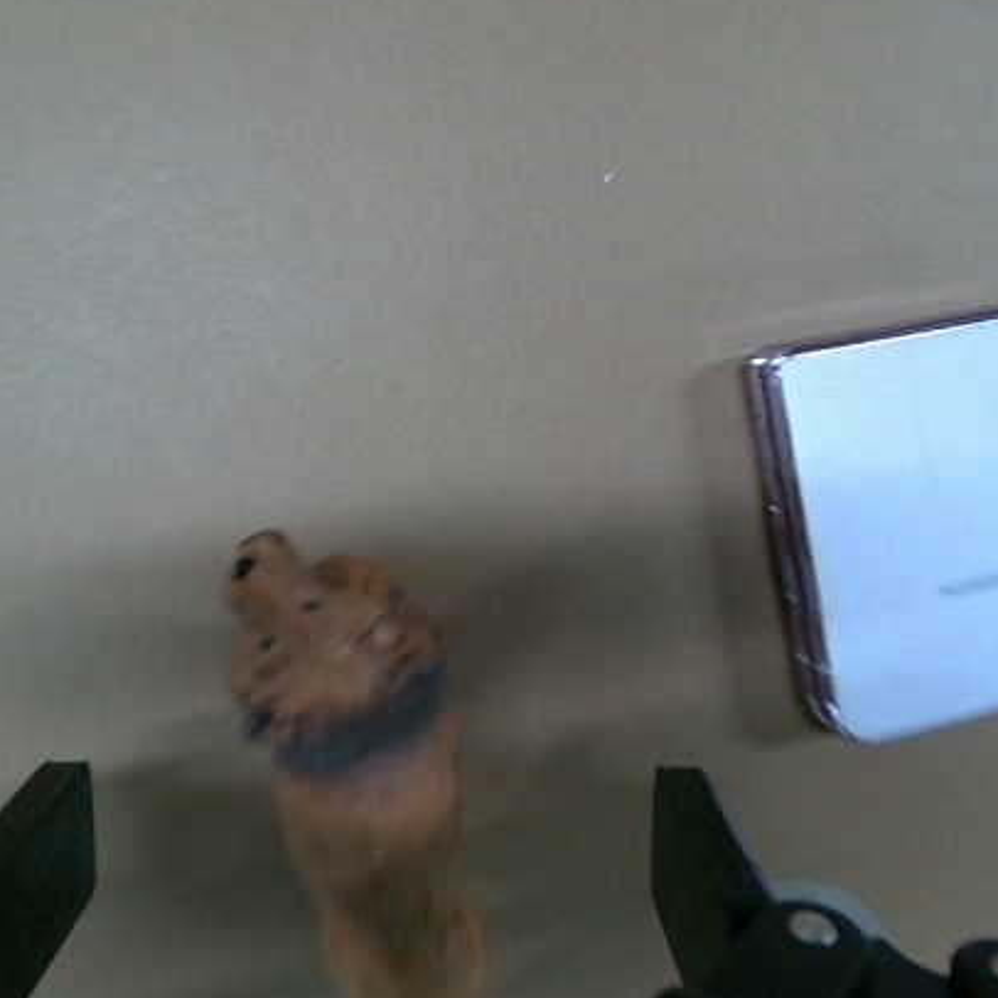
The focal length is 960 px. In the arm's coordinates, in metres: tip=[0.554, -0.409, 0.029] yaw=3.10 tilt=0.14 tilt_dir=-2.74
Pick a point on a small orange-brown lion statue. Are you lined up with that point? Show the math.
Small orange-brown lion statue: pixel (337, 664)
Where the gripper would land: (375, 788)
Error right in the image ≈ -0.006 m
Error up in the image ≈ 0.025 m
Image right, in the arm's axes = (cos(yaw), sin(yaw)) = (cos(3.10), sin(3.10)) = (-0.999, 0.042)
Image up, in the arm's axes = (-sin(yaw), cos(yaw)) = (-0.042, -0.999)
Move = error right · image right + error up · image up = -0.006 · (-0.999, 0.042) + 0.025 · (-0.042, -0.999) = (0.005, -0.025) m
Target = tip + move = (0.554, -0.409) + (0.005, -0.025) = (0.559, -0.434) m
Length of the move = √(0.005² + (-0.025)²) = 0.025 m
Lined up (within 0.02 m)? 0.025 ≥ 0.02, so no
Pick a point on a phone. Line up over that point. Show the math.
Phone: pixel (932, 460)
Where the gripper would land: (375, 788)
Error right in the image ≈ 0.125 m
Error up in the image ≈ 0.052 m
Image right, in the arm's axes = (cos(yaw), sin(yaw)) = (cos(3.10), sin(3.10)) = (-0.999, 0.042)
Image up, in the arm's axes = (-sin(yaw), cos(yaw)) = (-0.042, -0.999)
Move = error right · image right + error up · image up = 0.125 · (-0.999, 0.042) + 0.052 · (-0.042, -0.999) = (-0.127, -0.047) m
Target = tip + move = (0.554, -0.409) + (-0.127, -0.047) = (0.427, -0.456) m
Length of the move = √((-0.127)² + (-0.047)²) = 0.135 m
Lined up before the move (within 0.02 m)? 0.135 ≥ 0.02, so no
